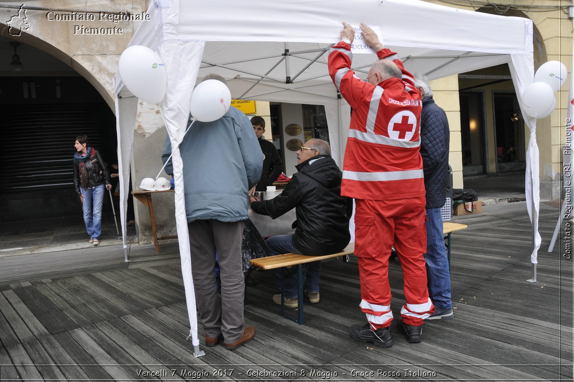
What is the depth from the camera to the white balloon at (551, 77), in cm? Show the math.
Opposite edges: (538, 68), (565, 81)
True size across the line of sight ≈ 29.6 cm
Apparent size = √((565 - 538)² + (81 - 68)²) = 30 px
Focal length ≈ 430 px
Distance = focal length × true size / apparent size = 430 × 29.6 / 30 = 424.3 cm
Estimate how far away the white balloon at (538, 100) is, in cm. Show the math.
Opposite edges: (538, 81), (538, 118)
True size across the line of sight ≈ 33.9 cm
Apparent size = 118 - 81 = 37 px
Distance = focal length × true size / apparent size = 430 × 33.9 / 37 = 394.0 cm
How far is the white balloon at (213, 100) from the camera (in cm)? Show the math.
Opposite edges: (210, 79), (210, 122)
True size across the line of sight ≈ 27.7 cm
Apparent size = 122 - 79 = 43 px
Distance = focal length × true size / apparent size = 430 × 27.7 / 43 = 277.0 cm
